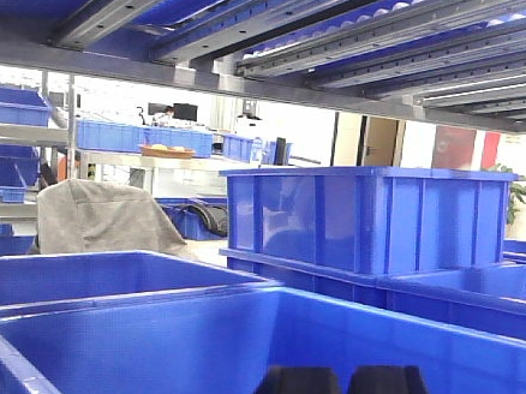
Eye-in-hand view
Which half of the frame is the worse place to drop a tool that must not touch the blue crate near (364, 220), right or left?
Right.
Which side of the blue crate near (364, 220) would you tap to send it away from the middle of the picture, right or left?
Left.
